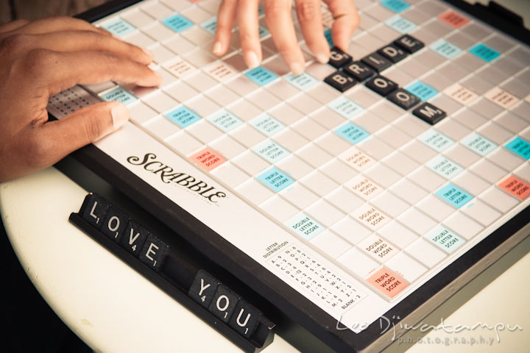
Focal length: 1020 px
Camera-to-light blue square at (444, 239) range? 605 mm
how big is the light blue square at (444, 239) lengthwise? 21 mm
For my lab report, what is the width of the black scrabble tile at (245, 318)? 19 mm
